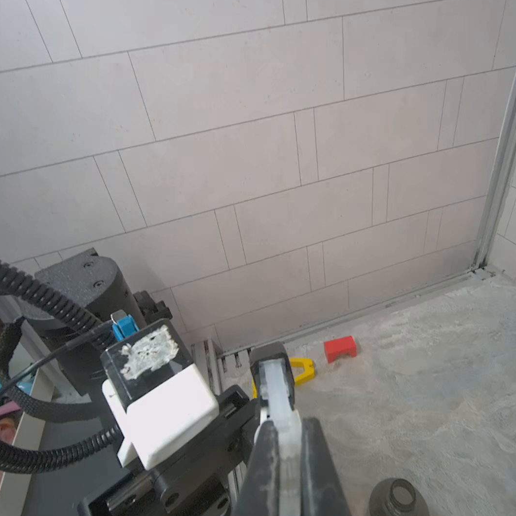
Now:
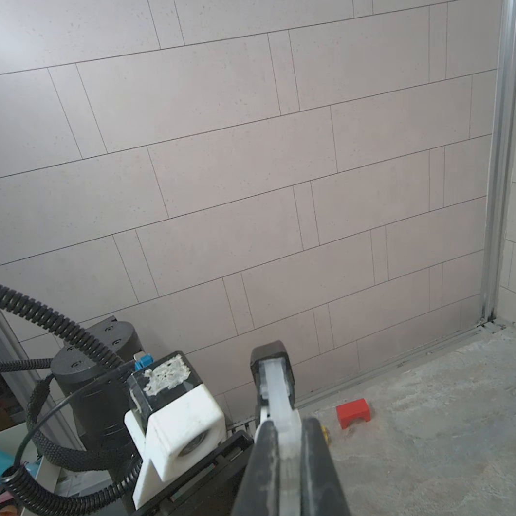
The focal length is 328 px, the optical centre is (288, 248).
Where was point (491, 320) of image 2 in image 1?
[482, 266]
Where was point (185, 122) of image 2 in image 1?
[172, 26]
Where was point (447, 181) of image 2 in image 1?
[460, 119]
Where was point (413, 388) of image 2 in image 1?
[399, 327]
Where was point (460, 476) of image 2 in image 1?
[436, 409]
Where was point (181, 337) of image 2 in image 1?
[170, 268]
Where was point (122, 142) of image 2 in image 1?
[98, 45]
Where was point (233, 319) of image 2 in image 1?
[225, 252]
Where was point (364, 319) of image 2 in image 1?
[357, 259]
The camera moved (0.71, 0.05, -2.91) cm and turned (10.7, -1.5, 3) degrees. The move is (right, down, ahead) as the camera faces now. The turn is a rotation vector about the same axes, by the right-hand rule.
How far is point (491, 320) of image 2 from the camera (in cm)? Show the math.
Match in image 1: (482, 266)
Lens distortion: small
Corrected for the turn = (482, 266) rotated by (-10.7, 1.5, -3) degrees = (501, 319)
Shift in x = 501 - 491 = 10 px
Pixels from centre = 501 - 288 = 213 px
Depth = (focal length × move right - pixels from centre × move ahead) / shift = (328 × 0.71 - 213 × (-2.91)) / 10 = (232.88 - (-619.83)) / 10 = 852.71 / 10 = 85.3 cm
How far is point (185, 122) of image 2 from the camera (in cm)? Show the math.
Match in image 1: (172, 26)
Lens distortion: small, but non-square pixels can throw off triangulation
Depth by eye ≈ 53.8 cm
